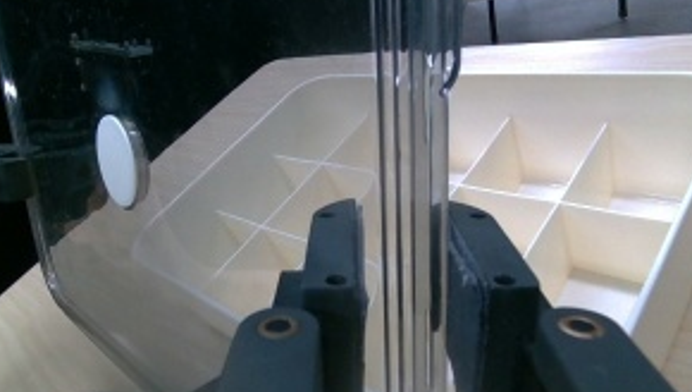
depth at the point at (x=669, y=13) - 1566 millimetres
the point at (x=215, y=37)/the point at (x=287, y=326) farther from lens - The point at (x=215, y=37)
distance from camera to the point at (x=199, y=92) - 187 millimetres
